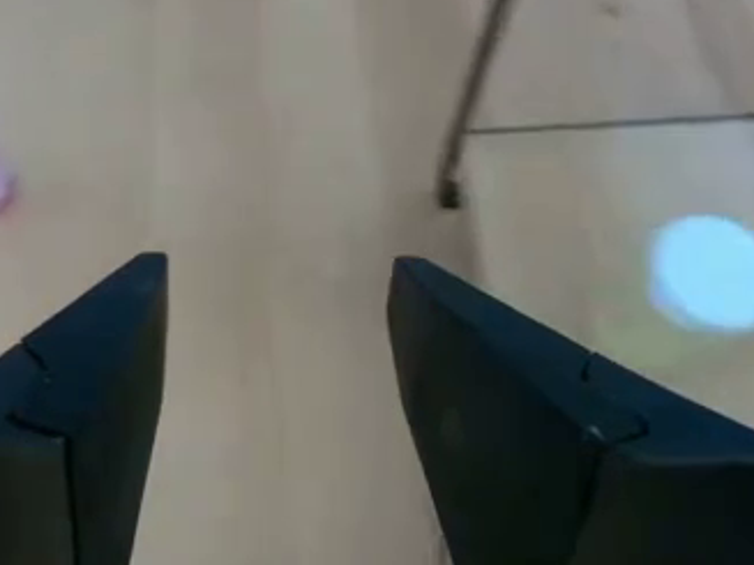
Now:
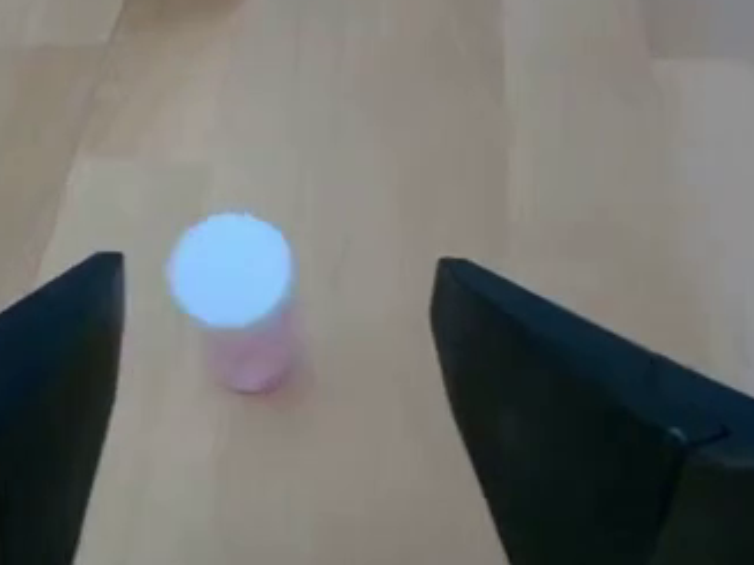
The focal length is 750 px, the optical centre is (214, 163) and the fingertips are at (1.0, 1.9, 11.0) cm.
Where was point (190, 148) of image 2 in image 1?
out of view
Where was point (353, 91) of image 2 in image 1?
[57, 18]
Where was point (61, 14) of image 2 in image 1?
out of view
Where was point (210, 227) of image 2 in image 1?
out of view
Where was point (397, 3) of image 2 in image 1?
out of view
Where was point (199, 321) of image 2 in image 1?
out of view
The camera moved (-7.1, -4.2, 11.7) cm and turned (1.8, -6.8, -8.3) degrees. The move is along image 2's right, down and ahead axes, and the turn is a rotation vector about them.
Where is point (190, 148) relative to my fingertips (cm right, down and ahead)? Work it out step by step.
In image 1: out of view, so can't triangulate
Depth ≈ 25.2 cm
Right of the camera = (x - centre x) × depth / focal length = (190 - 214) × 25.2 / 750 = -0.8 cm
Down from the camera = (y - centre y) × depth / focal length = (148 - 163) × 25.2 / 750 = -0.5 cm
From the fingertips = (right, down, depth) - fingertips = (-0.8, -0.5, 25.2) - (1.0, 1.9, 11.0) = (-1.8, -2.4, 14.2) cm
Between the fingers? no
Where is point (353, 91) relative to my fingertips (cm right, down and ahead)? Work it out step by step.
In image 1: (57, 18)
Lens distortion: small
Corrected for the turn = (57, 18) rotated by (-1.8, 6.8, 8.3) degrees = (169, 30)
Disparity in x = 169 - 353 = -184 px
Pixels from centre = 169 - 214 = -45 px
Depth = (focal length × move right - pixels from centre × move ahead) / disparity = (750 × (-7.1) - (-45) × 11.7) / (-184) = (-5325 - (-526.5)) / (-184) = -4798.5 / (-184) = 26.1 cm
Right of the camera = (x - centre x) × depth / focal length = (353 - 214) × 26.1 / 750 = 4.8 cm
Down from the camera = (y - centre y) × depth / focal length = (91 - 163) × 26.1 / 750 = -2.5 cm
From the fingertips = (right, down, depth) - fingertips = (4.8, -2.5, 26.1) - (1.0, 1.9, 11.0) = (3.8, -4.4, 15.1) cm
Between the fingers? no
